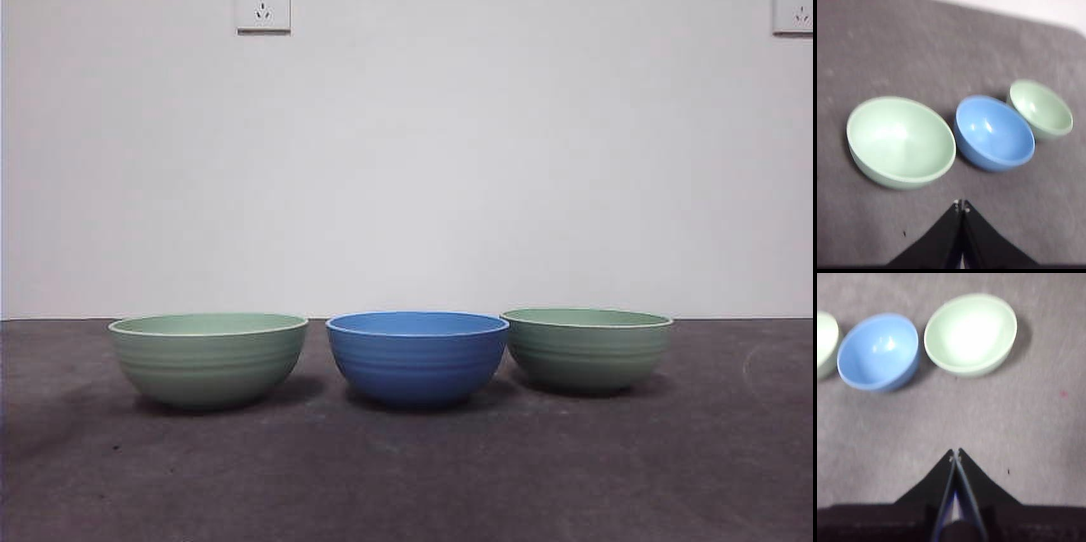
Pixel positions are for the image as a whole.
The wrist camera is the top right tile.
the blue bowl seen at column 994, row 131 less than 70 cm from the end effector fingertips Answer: yes
